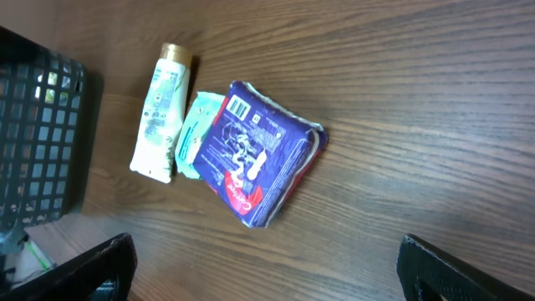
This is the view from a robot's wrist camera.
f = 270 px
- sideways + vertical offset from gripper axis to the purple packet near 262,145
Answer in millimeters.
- Left 3 mm, down 44 mm
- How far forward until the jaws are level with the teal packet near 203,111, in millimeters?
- 302 mm
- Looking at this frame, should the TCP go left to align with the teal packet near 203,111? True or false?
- True
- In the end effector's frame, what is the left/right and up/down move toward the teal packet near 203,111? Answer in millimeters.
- Left 90 mm, down 41 mm
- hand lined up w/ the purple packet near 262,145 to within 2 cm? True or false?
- False
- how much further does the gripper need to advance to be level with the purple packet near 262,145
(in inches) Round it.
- 7 in
